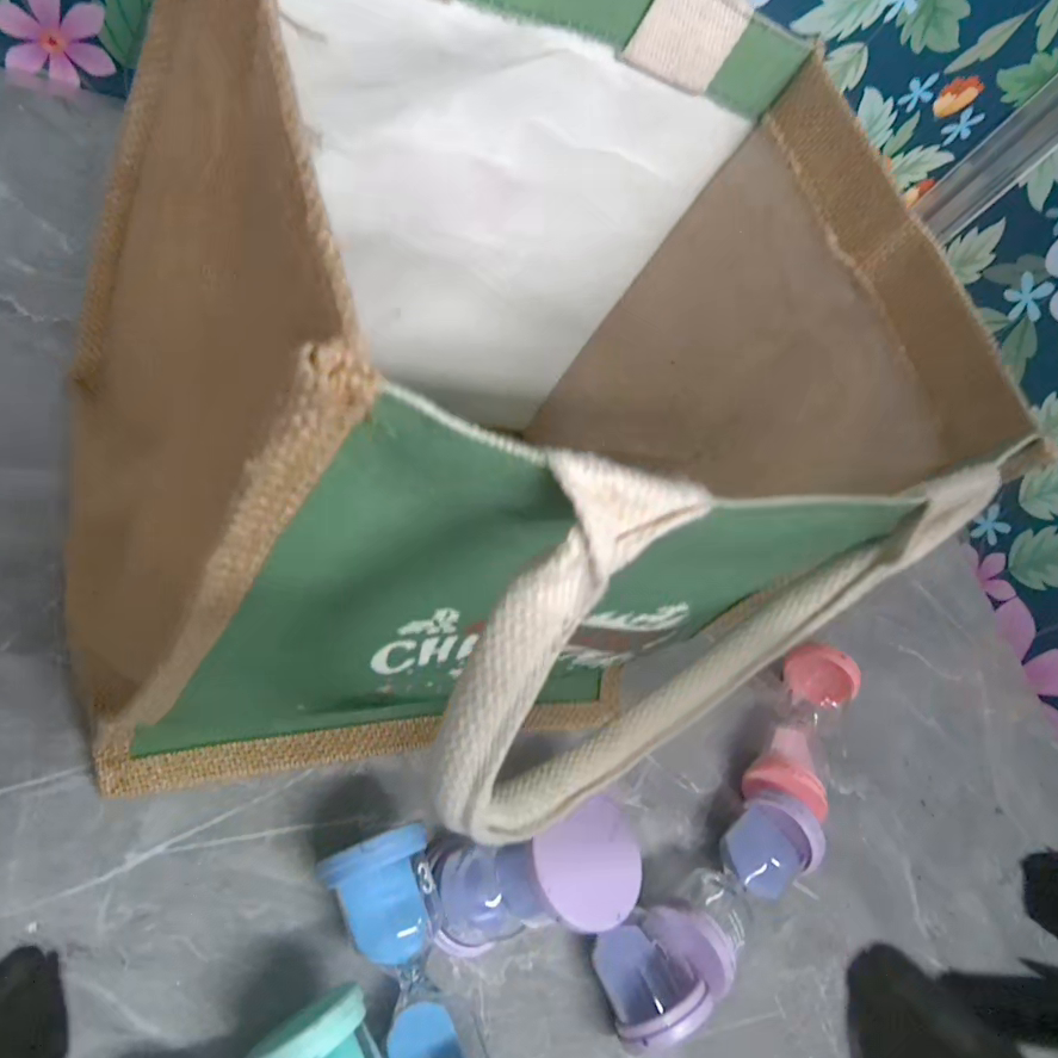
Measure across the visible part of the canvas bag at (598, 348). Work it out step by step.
Physical size ≈ 33.1 cm
Endpoints: (89, 285), (1021, 401)
Apparent size = √((1021 - 89)² + (401 - 285)²) = 939 px
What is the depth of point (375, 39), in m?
0.26
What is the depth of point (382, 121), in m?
0.30
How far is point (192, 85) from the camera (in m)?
0.20
